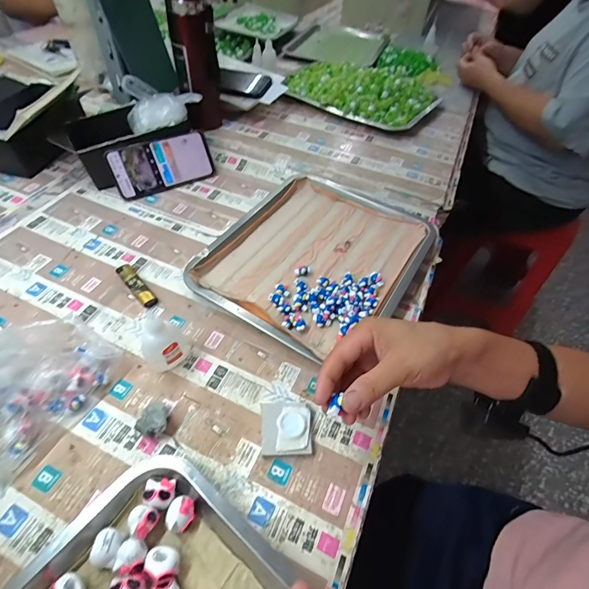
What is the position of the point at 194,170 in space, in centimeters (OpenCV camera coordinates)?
(-17.3, -21.4, 60.2)

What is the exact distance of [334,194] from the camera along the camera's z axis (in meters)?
0.59

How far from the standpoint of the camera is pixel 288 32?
0.96 meters

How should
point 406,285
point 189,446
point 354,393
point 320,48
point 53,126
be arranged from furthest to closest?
1. point 320,48
2. point 53,126
3. point 406,285
4. point 189,446
5. point 354,393

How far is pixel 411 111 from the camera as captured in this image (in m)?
0.69

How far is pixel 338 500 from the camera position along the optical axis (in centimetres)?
32.0

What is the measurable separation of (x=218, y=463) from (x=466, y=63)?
2.930 feet

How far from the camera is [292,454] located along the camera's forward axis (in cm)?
33.7

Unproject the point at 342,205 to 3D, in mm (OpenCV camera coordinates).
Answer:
(81, -149, 583)

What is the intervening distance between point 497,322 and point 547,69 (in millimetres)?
932

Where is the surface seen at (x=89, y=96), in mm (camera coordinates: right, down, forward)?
(-423, -408, 721)

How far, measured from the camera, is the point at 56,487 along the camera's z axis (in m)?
0.32

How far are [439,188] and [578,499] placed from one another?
96.3 cm

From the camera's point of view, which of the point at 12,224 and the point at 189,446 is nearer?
the point at 189,446

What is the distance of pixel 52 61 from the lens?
759mm

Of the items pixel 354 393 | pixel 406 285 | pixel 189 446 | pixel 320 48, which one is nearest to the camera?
pixel 354 393

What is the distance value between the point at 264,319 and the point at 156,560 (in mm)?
244

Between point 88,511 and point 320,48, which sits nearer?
point 88,511

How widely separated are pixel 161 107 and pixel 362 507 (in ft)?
1.98

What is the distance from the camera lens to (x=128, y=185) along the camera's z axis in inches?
22.03

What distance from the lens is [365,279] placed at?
47.7 cm

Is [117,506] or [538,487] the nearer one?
[117,506]

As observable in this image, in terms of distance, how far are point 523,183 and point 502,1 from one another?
1.921 ft
